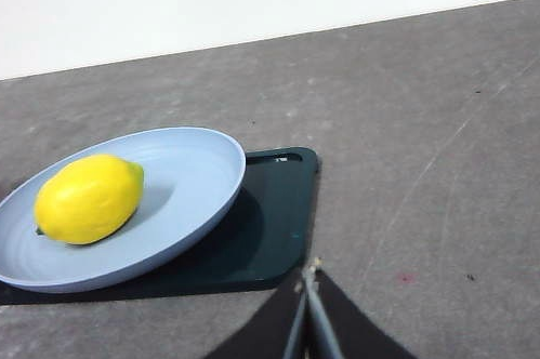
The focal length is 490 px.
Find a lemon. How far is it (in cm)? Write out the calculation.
Location: (93, 194)
Edge pixels: (72, 162), (109, 234)
Apparent span = √((109 − 72)² + (234 − 162)²) = 81 px
Real span ≈ 5.8 cm
Distance = focal length × real span ÷ apparent span = 490 × 5.8 ÷ 81 = 35.1 cm
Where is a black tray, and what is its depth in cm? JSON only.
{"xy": [259, 241], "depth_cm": 33.7}
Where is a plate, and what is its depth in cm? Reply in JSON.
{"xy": [194, 165], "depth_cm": 41.7}
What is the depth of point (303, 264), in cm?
31.8
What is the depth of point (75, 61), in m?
0.787
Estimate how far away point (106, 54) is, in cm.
77.9
